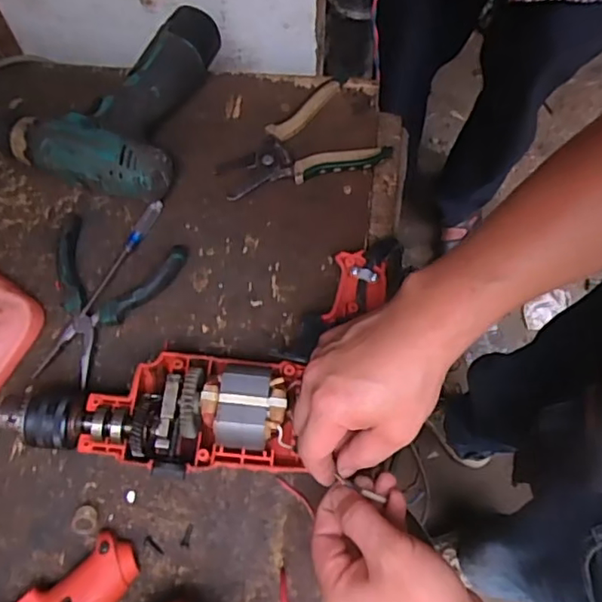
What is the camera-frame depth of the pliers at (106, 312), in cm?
49.3
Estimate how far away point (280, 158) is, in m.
0.532
